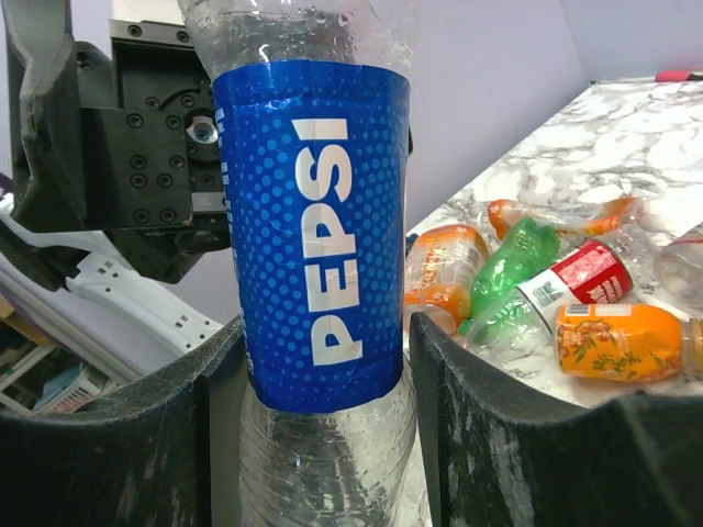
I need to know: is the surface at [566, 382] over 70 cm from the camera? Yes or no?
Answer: no
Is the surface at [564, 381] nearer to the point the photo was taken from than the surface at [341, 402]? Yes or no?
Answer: no
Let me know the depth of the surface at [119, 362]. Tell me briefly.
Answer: The surface at [119, 362] is at a depth of 74.3 cm.
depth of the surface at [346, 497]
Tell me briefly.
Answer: The surface at [346, 497] sits 11.1 cm from the camera.
